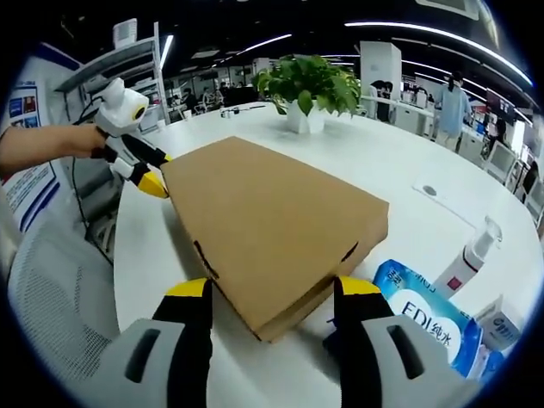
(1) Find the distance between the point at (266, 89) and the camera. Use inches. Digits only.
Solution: 21.0
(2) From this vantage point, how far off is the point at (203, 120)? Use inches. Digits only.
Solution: 41.2
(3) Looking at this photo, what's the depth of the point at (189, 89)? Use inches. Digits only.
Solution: 191.0
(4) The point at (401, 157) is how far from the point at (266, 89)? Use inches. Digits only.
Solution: 19.4
